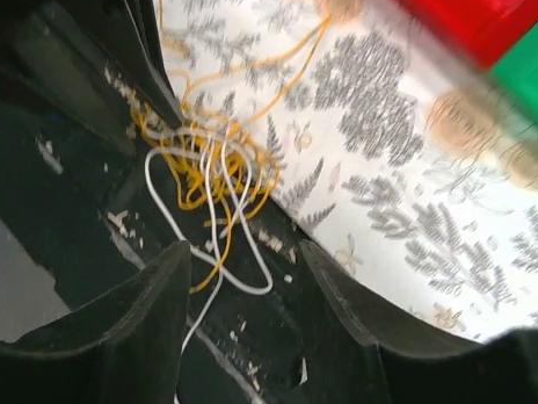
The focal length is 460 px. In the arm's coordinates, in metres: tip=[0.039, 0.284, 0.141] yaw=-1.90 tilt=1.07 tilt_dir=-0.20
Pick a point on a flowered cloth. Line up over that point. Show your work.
Flowered cloth: at (444, 201)
Going straight down, the gripper lands at: (292, 264)
Gap right in the image: about 0.087 m
Gap up in the image: about 0.034 m
Image right, in the arm's axes = (cos(yaw), sin(yaw)) = (cos(-1.90), sin(-1.90)) = (-0.323, -0.946)
Image up, in the arm's axes = (-sin(yaw), cos(yaw)) = (0.946, -0.323)
Move = gap right * image right + gap up * image up = 0.087 * (-0.323, -0.946) + 0.034 * (0.946, -0.323) = (0.004, -0.093) m
Goal = tip + move = (0.039, 0.284) + (0.004, -0.093) = (0.043, 0.191) m
Distance to move = sqrt(0.004^2 + (-0.093)^2) = 0.093 m
Lined up already (within 0.02 m)? 0.093 >= 0.02, so no
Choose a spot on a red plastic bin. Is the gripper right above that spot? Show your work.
Red plastic bin: at (477, 6)
Going straight down, the gripper lands at: (292, 264)
Gap right in the image: about 0.100 m
Gap up in the image: about 0.124 m
Image right, in the arm's axes = (cos(yaw), sin(yaw)) = (cos(-1.90), sin(-1.90)) = (-0.323, -0.946)
Image up, in the arm's axes = (-sin(yaw), cos(yaw)) = (0.946, -0.323)
Move = gap right * image right + gap up * image up = 0.100 * (-0.323, -0.946) + 0.124 * (0.946, -0.323) = (0.085, -0.135) m
Goal = tip + move = (0.039, 0.284) + (0.085, -0.135) = (0.124, 0.149) m
Distance to move = sqrt(0.085^2 + (-0.135)^2) = 0.160 m
Lined up (within 0.02 m)? 0.160 >= 0.02, so no
